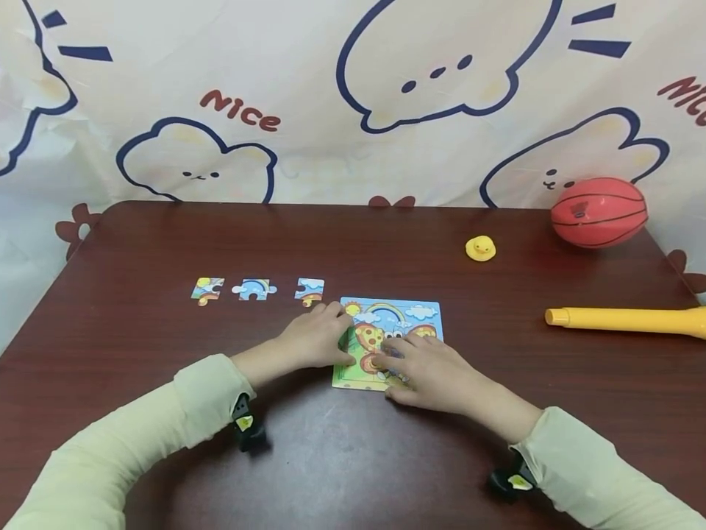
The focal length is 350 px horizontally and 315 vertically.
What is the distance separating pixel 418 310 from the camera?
52.3cm

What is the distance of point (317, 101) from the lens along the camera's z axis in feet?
1.53

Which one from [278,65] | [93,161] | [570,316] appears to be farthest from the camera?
[93,161]

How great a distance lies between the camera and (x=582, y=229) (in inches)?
21.67

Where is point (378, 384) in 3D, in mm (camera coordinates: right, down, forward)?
(32, 169, 450)

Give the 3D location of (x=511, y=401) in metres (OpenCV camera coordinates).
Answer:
(0.152, 0.146, 0.346)

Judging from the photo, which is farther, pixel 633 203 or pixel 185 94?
pixel 633 203

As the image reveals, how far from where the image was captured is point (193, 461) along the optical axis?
0.39 meters

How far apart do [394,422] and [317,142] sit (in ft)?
1.50

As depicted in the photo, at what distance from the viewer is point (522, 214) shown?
655 millimetres

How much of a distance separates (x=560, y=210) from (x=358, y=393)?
0.45m

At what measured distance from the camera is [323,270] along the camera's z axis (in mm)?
571

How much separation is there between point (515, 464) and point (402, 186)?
1.571 ft

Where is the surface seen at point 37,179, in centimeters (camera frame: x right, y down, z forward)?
(-45.8, -13.8, 48.8)

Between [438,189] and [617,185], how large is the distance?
261mm

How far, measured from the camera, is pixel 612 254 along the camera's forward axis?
0.61 meters

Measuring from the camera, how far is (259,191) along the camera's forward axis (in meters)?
0.64

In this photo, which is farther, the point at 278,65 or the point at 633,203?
the point at 633,203

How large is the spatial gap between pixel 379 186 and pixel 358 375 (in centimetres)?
37.2

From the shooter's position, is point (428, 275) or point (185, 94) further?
point (428, 275)

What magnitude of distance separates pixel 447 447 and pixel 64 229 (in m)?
0.67

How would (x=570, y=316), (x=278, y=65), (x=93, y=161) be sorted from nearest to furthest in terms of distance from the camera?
(x=278, y=65) → (x=570, y=316) → (x=93, y=161)

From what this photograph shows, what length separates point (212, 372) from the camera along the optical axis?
33.6 cm
